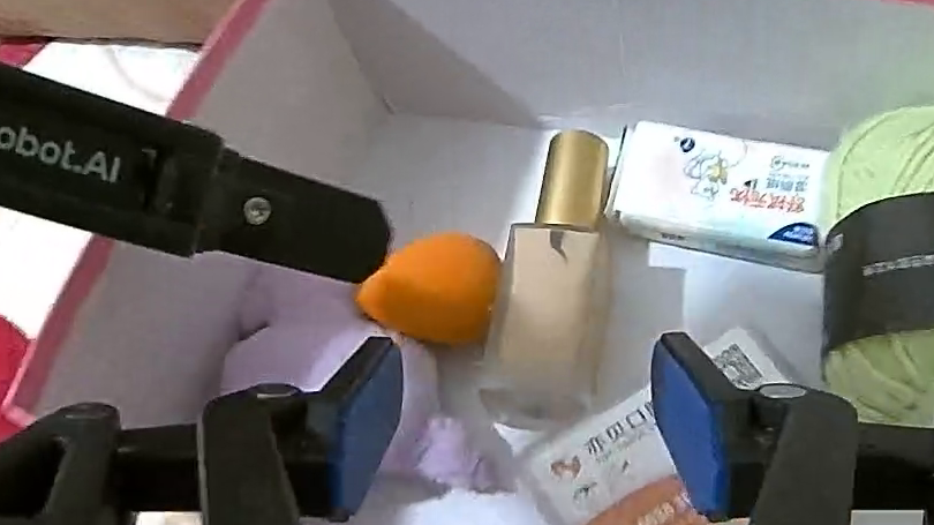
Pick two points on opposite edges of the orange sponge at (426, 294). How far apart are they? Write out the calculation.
Physical size ~ 3.9 cm
Edges: (413, 339), (446, 232)
Size in the image = sqrt((446 - 413)**2 + (339 - 232)**2) = 112 px
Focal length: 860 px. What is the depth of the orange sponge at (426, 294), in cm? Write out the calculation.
Depth = focal length * physical size / size in the image = 860 * 3.9 / 112 = 29.9 cm
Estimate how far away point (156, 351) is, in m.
0.264
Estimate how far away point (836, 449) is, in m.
0.082
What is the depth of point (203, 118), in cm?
27.6
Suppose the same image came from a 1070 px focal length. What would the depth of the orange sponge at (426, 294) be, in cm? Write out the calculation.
Depth = focal length * physical size / size in the image = 1070 * 3.9 / 112 = 37.3 cm
